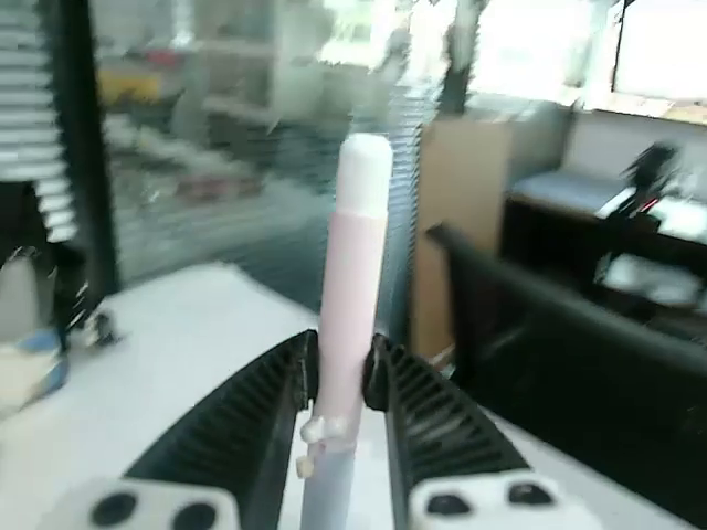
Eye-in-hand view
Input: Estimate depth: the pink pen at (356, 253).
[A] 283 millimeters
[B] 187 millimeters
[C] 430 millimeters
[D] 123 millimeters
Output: [D] 123 millimeters
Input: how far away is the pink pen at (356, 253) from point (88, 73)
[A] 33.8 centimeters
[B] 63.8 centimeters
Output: [B] 63.8 centimeters
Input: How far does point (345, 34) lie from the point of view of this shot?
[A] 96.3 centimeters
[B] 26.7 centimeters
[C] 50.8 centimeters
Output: [A] 96.3 centimeters
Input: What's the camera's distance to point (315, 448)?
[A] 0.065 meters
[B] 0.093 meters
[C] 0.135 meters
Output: [C] 0.135 meters
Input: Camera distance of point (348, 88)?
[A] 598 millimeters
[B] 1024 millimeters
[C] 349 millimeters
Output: [B] 1024 millimeters
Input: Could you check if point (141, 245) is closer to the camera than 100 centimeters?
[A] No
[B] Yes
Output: [B] Yes
